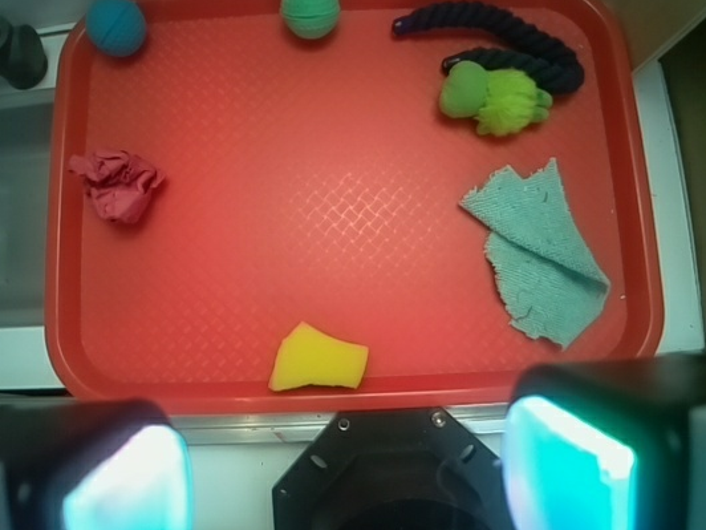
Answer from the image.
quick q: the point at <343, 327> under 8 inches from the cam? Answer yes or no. No.
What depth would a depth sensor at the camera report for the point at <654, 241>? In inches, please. 11.6
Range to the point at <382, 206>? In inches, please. 12.1
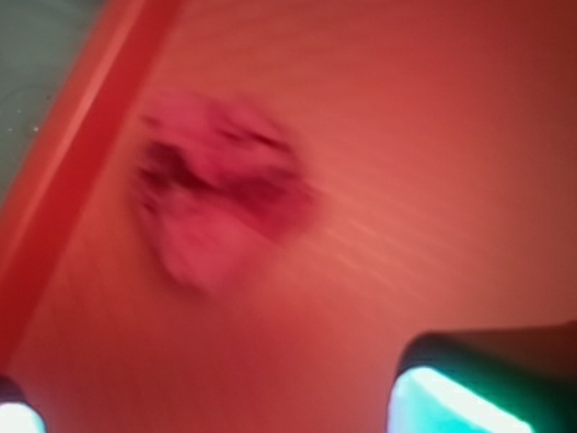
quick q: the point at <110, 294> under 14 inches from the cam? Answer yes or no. Yes.
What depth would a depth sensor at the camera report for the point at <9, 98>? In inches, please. 8.6
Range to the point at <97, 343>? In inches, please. 6.1
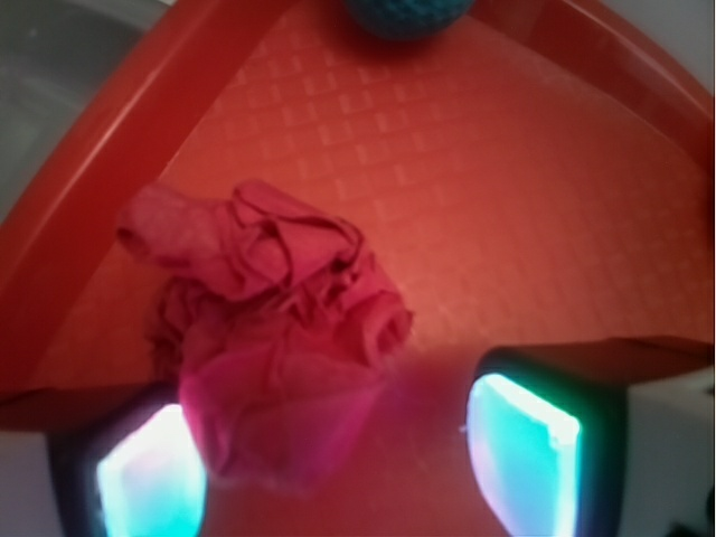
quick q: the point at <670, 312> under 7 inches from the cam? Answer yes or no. Yes.
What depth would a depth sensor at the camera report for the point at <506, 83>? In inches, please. 4.3
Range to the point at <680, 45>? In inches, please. 3.9
